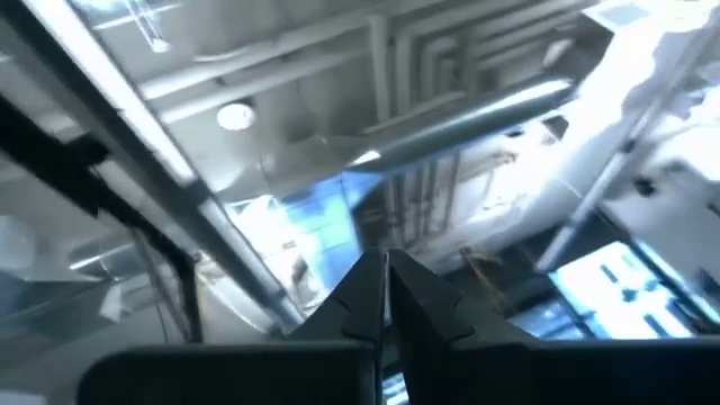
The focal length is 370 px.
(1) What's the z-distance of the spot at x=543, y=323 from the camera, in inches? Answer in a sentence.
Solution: The spot at x=543, y=323 is at a depth of 151.0in.
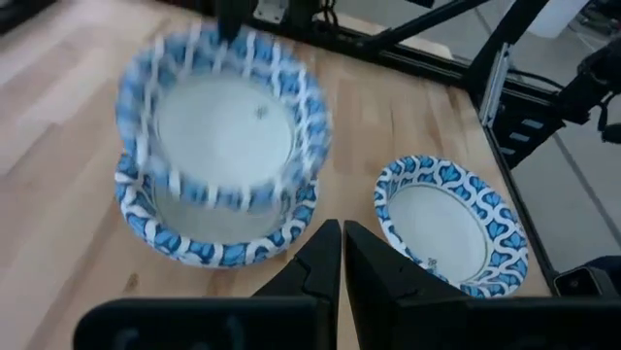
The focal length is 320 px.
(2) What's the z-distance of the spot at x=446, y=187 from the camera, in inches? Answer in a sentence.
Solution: The spot at x=446, y=187 is at a depth of 16.1in.
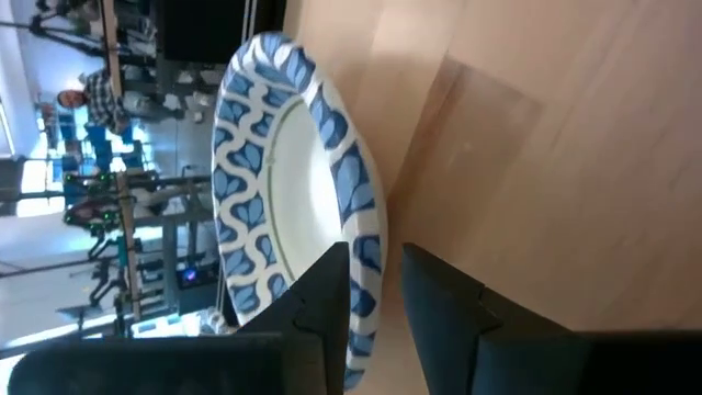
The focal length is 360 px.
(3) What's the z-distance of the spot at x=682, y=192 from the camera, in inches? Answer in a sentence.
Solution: The spot at x=682, y=192 is at a depth of 3.1in.
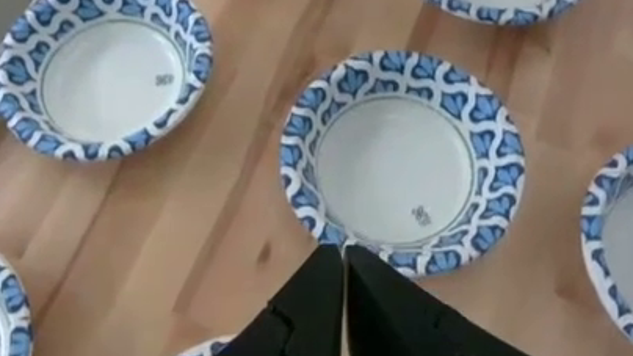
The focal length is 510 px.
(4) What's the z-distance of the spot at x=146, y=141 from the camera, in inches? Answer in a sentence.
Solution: The spot at x=146, y=141 is at a depth of 15.2in.
